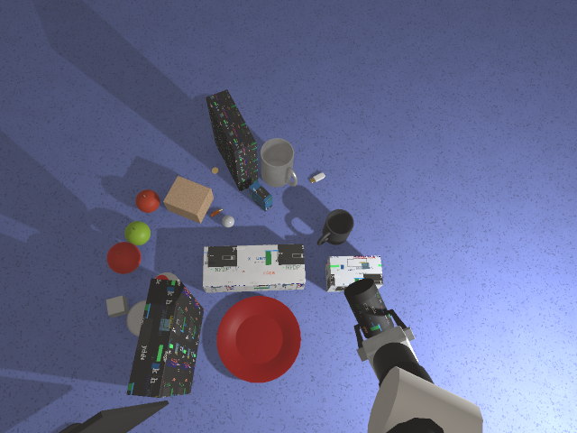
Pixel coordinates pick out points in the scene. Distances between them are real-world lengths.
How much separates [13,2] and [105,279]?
3.266 ft

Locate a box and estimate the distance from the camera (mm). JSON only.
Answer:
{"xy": [253, 268], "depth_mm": 1006}

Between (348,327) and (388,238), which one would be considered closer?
(348,327)

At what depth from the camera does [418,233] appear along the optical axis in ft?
3.71

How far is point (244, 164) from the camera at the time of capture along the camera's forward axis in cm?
102.9

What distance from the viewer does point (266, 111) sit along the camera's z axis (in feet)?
4.11

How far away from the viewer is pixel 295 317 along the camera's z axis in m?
1.01

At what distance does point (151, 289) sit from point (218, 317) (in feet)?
1.03

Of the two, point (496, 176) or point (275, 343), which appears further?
point (496, 176)

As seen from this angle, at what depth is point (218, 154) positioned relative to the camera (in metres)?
1.19

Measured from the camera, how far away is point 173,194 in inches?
42.22

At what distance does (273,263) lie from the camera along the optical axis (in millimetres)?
1013

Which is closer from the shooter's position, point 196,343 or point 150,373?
point 150,373

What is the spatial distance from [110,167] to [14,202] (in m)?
0.25

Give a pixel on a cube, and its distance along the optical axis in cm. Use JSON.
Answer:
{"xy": [117, 306], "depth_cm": 98.7}

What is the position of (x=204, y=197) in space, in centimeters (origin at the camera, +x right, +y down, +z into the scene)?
(-21.4, -4.9, 107.4)

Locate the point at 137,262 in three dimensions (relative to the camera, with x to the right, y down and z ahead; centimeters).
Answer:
(-36.4, 11.0, 102.1)

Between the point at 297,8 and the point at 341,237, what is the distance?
0.83 metres

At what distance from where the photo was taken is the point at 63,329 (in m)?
1.00
